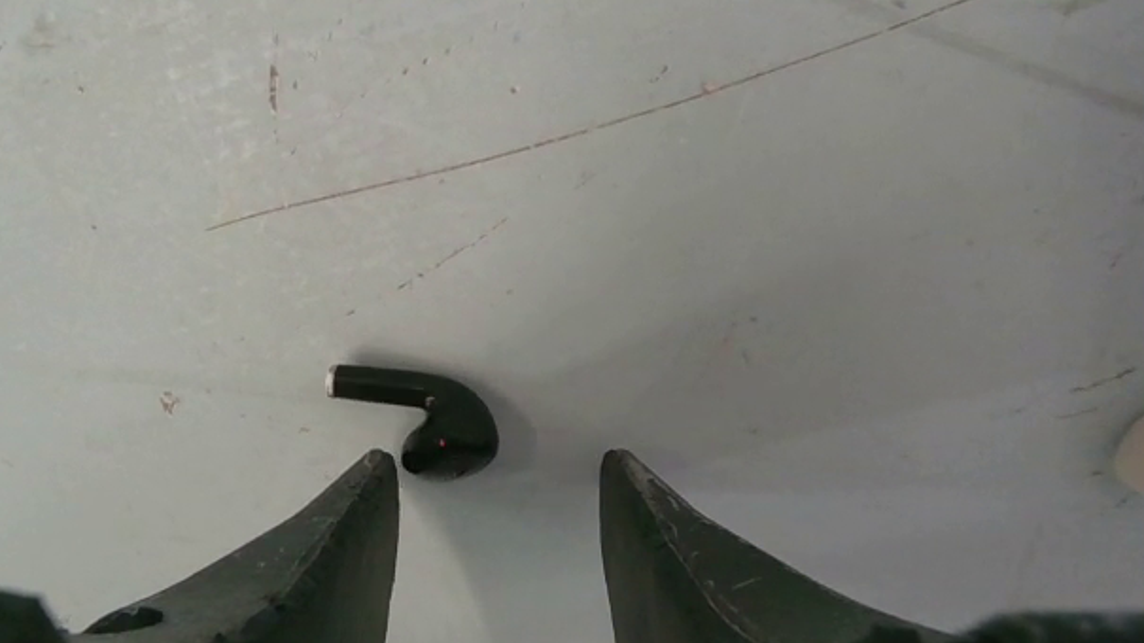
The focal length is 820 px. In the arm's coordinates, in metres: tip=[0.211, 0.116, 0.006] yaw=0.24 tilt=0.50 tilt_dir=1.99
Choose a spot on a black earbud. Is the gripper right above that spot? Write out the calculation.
Black earbud: at (449, 447)
Going straight down, the gripper lands at: (494, 465)
Gap right in the picture ≈ -0.008 m
Gap up in the picture ≈ 0.005 m
Picture right, in the arm's axes = (cos(yaw), sin(yaw)) = (cos(0.24), sin(0.24)) = (0.971, 0.238)
Picture up, in the arm's axes = (-sin(yaw), cos(yaw)) = (-0.238, 0.971)
Move = gap right × picture right + gap up × picture up = -0.008 × (0.971, 0.238) + 0.005 × (-0.238, 0.971) = (-0.009, 0.003) m
Target = tip + move = (0.211, 0.116) + (-0.009, 0.003) = (0.202, 0.119) m
Distance to move = √((-0.009)² + 0.003²) = 0.009 m
Lined up (within 0.02 m)? 0.009 < 0.02, so yes
